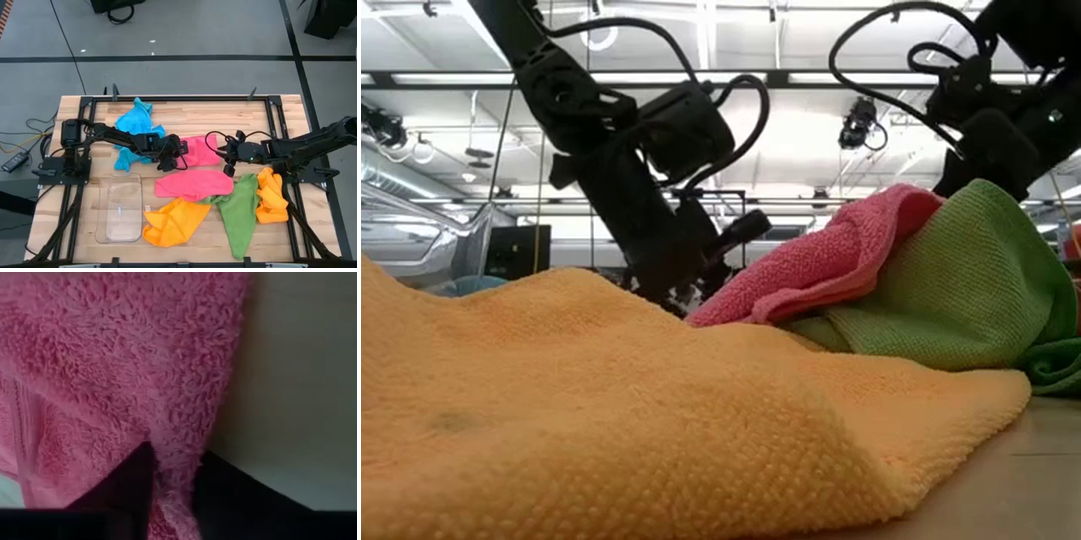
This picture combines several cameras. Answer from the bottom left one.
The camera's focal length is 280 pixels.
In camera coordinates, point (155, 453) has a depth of 4 inches.
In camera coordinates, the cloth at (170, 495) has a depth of 4 inches.
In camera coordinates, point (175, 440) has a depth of 4 inches.
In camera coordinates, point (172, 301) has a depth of 3 inches.
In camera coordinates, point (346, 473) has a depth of 3 inches.
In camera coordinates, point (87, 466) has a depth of 5 inches.
